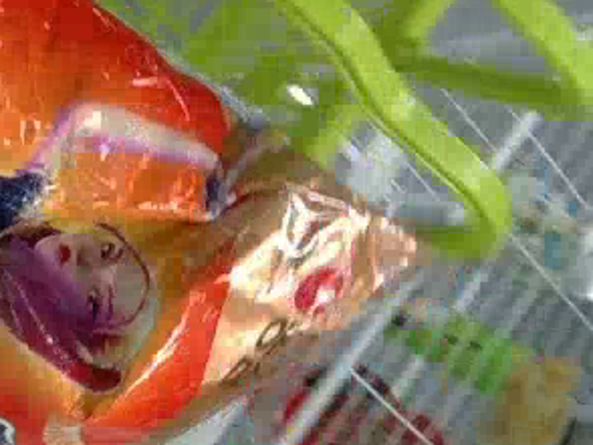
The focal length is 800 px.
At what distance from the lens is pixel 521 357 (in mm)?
698

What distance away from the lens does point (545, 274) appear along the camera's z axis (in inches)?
32.69

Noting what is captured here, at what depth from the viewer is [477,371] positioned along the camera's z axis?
74.4cm

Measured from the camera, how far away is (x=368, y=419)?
2.223 feet

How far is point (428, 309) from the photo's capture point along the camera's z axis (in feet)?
2.782
